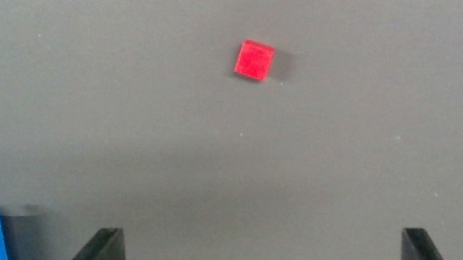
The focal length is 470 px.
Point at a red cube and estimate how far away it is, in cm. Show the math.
Location: (255, 57)
Opposite edges: (249, 78), (259, 42)
Apparent size = √((259 − 249)² + (78 − 42)²) = 37 px
Actual size ≈ 4.3 cm
Depth = focal length × actual size ÷ apparent size = 470 × 4.3 ÷ 37 = 54.6 cm
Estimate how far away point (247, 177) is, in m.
0.590
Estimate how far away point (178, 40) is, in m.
0.567
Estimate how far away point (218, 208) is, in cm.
59.8
